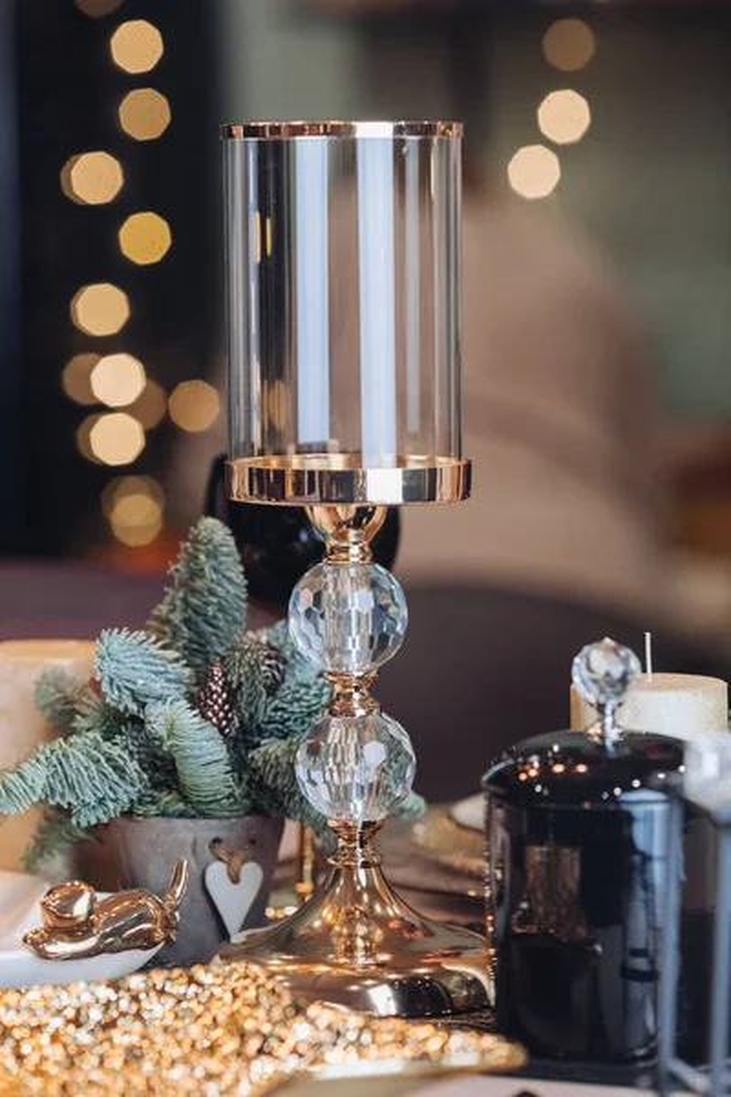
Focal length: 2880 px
| the faceted glass sphere seen at (357, 766) est. width | 0.06 m |
| the glass candlestick length estimate | 0.42 m |
| the pine cone seen at (218, 702) span | 0.04 m |
| longest extent of the ceramic cat figurine | 0.07 m |
| sensor-to-faceted glass sphere seen at (357, 766) distance | 1.36 m |
| object width the glass candlestick | 0.11 m |
